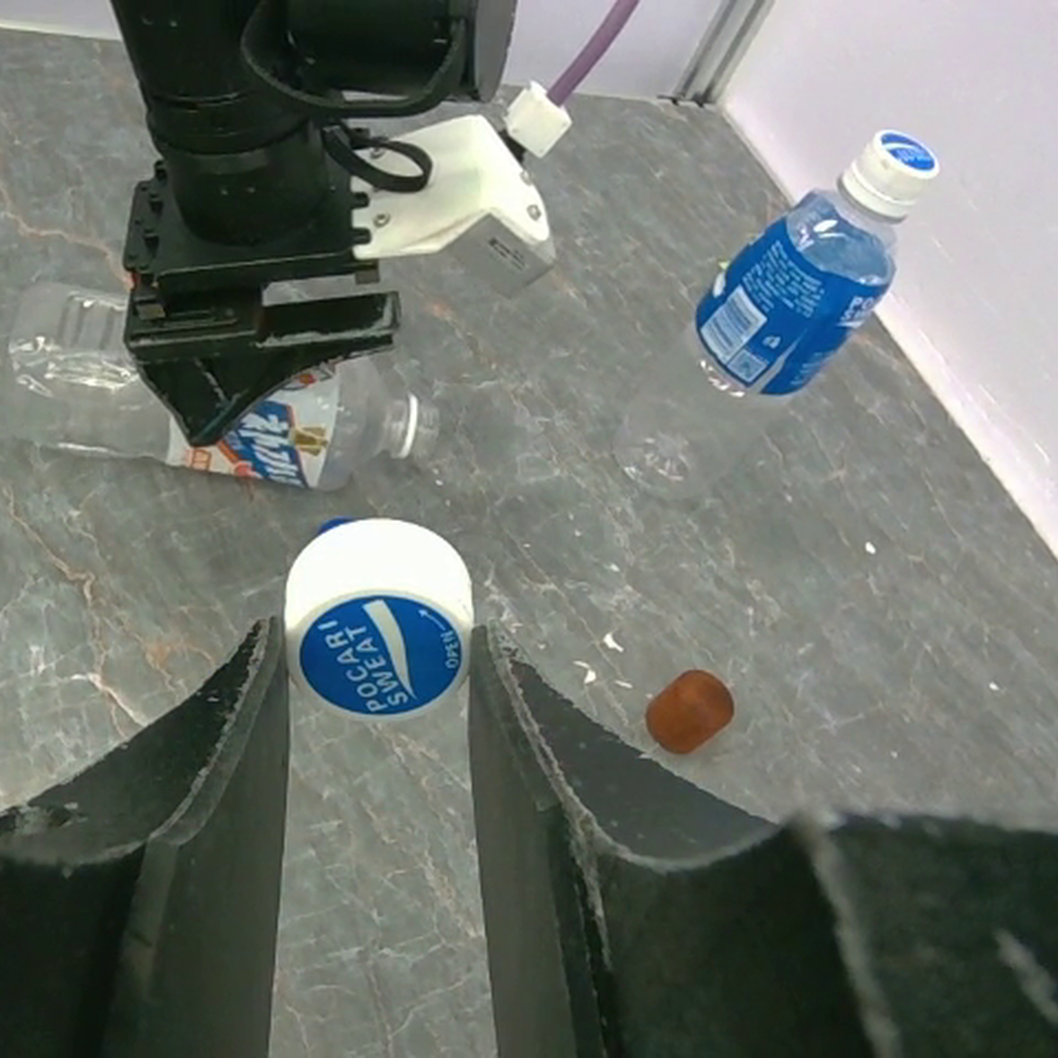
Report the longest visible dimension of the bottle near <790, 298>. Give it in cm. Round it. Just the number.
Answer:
21
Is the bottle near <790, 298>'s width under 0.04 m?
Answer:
No
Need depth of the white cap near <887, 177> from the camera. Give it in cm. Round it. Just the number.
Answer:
38
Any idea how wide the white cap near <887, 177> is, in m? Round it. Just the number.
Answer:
0.03
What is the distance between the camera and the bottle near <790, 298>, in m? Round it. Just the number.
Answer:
0.42
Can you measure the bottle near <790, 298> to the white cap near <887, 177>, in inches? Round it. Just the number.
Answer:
2
